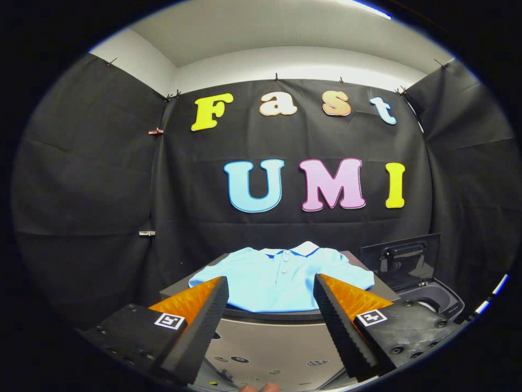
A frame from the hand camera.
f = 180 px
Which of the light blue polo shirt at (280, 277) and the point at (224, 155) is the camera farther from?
point at (224, 155)
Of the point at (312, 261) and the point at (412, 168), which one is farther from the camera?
point at (412, 168)
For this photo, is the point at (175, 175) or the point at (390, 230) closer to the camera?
point at (390, 230)
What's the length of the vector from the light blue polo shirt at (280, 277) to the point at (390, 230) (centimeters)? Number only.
90.4
